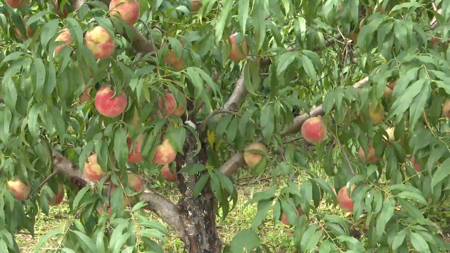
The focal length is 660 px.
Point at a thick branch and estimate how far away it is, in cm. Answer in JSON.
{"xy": [292, 129], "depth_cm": 189.0}
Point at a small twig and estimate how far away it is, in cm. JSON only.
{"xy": [342, 151], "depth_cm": 169.5}
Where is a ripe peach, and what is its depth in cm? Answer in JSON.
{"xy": [109, 102], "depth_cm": 148.0}
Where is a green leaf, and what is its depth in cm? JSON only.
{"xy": [121, 147], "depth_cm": 145.2}
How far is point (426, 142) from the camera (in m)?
1.512
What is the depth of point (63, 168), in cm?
186.3
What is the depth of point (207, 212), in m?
1.915
